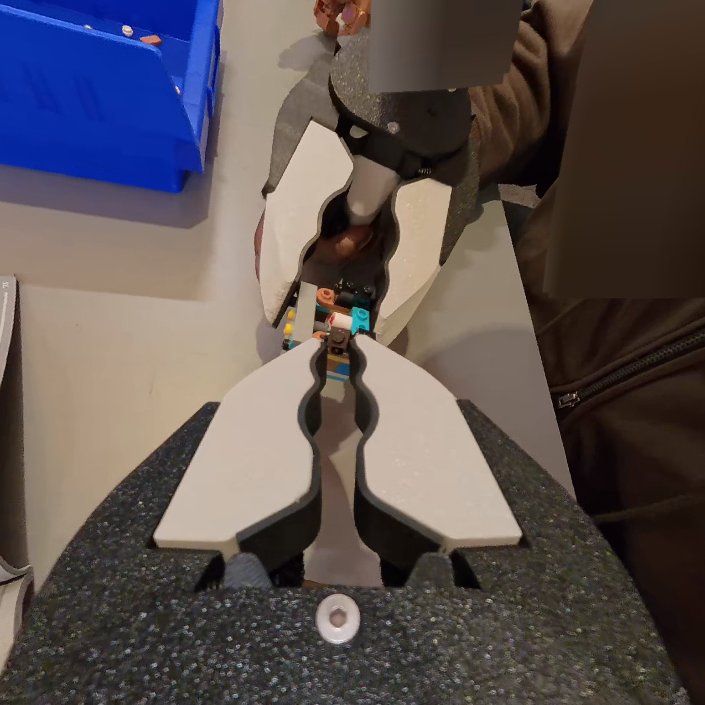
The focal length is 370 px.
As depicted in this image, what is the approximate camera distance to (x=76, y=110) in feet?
0.700

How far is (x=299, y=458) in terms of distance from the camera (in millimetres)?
78

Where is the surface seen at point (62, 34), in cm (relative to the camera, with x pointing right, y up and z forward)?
(-13.7, 15.0, 17.7)

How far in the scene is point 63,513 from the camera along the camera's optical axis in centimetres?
17.6

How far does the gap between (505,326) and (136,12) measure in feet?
1.378

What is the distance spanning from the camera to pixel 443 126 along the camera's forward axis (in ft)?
0.596

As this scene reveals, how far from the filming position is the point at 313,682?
0.042 metres

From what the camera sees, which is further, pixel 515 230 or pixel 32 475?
pixel 515 230

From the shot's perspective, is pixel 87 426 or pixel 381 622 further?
pixel 87 426

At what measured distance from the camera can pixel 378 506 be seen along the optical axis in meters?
0.068

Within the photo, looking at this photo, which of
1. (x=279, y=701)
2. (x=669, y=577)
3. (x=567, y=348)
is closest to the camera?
(x=279, y=701)

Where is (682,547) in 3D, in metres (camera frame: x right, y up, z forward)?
(0.185, -0.111, 0.207)

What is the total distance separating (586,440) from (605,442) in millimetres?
18

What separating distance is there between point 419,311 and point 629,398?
15.1 cm

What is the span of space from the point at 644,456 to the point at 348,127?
0.836 ft

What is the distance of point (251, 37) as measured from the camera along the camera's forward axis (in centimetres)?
38.6

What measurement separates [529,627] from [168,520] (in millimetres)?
59

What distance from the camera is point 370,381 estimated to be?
0.338 feet

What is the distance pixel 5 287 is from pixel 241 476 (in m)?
0.235

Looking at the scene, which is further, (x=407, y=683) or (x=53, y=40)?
(x=53, y=40)

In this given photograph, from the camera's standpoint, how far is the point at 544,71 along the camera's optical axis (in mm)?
318

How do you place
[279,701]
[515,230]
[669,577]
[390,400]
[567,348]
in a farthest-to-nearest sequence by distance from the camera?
[515,230] > [567,348] > [669,577] > [390,400] > [279,701]

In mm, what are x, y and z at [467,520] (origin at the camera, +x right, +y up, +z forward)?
(21, -31, 66)
